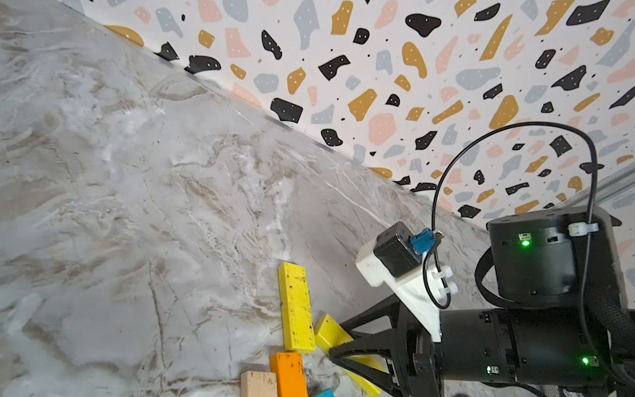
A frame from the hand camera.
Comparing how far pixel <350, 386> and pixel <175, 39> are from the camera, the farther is pixel <175, 39>.
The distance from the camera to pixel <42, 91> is 11.7 inches.
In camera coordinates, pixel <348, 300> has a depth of 15.5 inches.
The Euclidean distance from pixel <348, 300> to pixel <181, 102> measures 12.7 inches.
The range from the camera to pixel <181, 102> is 16.2 inches.
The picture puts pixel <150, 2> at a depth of 16.6 inches.
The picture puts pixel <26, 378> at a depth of 6.6 inches.
